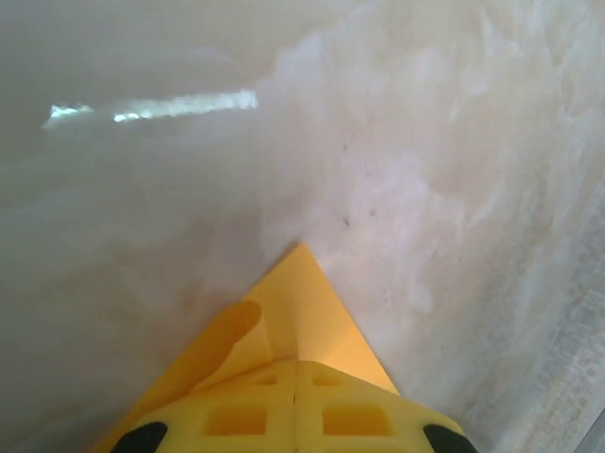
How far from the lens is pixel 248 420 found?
71 millimetres

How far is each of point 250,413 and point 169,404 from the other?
1.4 centimetres

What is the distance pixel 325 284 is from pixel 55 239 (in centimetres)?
5.4

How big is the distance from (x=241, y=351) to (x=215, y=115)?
4.5cm

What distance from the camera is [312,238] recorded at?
84mm

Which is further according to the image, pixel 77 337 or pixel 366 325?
pixel 366 325

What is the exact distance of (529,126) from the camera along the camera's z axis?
133 mm

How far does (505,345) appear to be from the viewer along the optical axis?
0.621 feet

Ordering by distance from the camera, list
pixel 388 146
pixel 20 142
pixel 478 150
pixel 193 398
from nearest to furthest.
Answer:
pixel 20 142, pixel 193 398, pixel 388 146, pixel 478 150

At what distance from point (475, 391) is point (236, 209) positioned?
161 millimetres

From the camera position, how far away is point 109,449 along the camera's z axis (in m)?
0.069

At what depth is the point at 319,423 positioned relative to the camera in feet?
0.209

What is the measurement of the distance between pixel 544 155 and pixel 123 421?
15.2 centimetres

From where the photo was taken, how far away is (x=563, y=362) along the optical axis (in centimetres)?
28.5

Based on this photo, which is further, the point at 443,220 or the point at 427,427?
the point at 443,220

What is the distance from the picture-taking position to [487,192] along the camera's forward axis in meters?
0.128

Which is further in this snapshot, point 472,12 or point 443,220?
point 443,220

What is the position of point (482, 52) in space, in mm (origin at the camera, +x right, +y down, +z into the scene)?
(44, -43, 103)

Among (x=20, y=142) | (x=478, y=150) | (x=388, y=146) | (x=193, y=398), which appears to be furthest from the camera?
(x=478, y=150)

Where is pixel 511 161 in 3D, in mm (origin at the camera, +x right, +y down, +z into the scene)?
(66, -21, 133)

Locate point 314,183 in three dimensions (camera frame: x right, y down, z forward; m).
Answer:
(0.002, -0.008, 0.080)

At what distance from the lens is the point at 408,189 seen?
3.98 inches
